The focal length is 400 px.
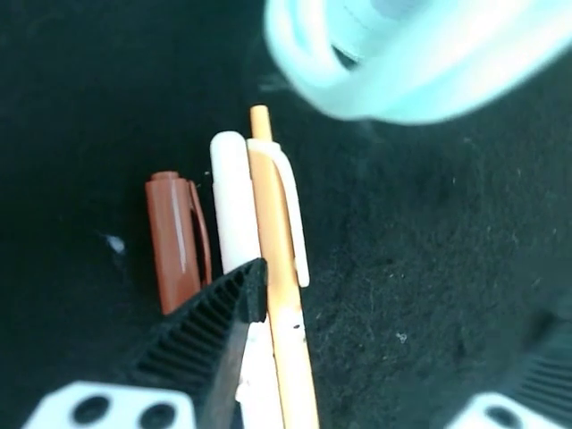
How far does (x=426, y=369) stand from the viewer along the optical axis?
15.6 cm

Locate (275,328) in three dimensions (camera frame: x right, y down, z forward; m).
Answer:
(-0.006, 0.036, 0.128)

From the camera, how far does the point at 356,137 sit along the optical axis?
0.15 m

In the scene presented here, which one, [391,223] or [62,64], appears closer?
[62,64]

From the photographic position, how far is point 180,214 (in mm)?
125

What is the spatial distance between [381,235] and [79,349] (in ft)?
0.35

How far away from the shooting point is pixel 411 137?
158 millimetres

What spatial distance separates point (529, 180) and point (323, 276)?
0.338ft

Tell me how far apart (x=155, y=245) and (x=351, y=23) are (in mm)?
103

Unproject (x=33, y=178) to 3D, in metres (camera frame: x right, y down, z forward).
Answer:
(-0.076, -0.011, 0.118)

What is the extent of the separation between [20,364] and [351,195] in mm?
116

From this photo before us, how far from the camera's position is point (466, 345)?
0.532 feet

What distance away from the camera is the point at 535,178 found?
0.18m

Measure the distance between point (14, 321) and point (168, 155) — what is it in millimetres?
65

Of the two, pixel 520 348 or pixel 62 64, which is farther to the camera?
pixel 520 348

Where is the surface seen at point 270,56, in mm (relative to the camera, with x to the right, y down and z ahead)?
(-9, -55, 141)

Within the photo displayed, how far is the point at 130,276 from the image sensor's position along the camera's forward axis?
0.12 meters

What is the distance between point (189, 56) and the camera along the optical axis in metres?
0.13

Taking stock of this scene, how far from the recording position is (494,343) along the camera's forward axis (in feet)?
0.55

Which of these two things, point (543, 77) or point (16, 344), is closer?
point (16, 344)

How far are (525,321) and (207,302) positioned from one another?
0.14m
